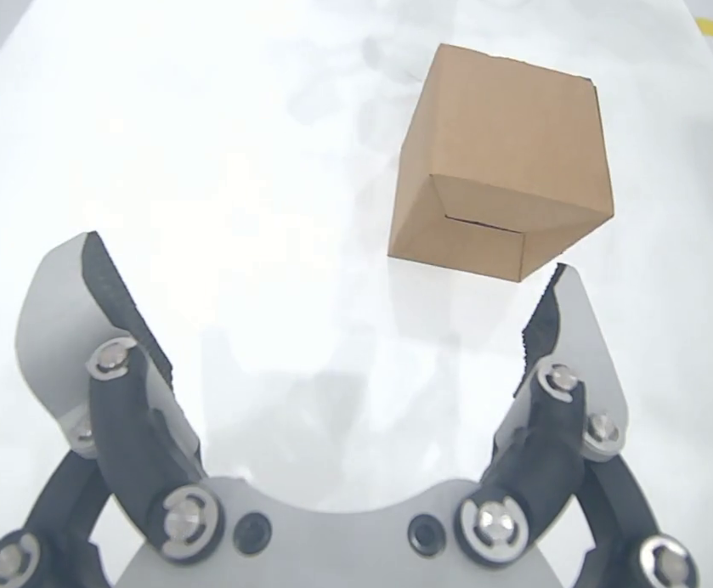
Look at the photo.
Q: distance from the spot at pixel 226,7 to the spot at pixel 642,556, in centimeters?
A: The distance is about 37.5 cm.
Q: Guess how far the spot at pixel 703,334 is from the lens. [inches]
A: I'd estimate 9.7 in.
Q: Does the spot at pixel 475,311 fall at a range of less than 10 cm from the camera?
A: no
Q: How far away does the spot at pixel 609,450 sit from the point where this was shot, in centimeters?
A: 8.0 cm or so.
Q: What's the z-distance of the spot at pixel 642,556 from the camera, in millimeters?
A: Approximately 67 mm.
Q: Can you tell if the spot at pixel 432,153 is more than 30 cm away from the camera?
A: no
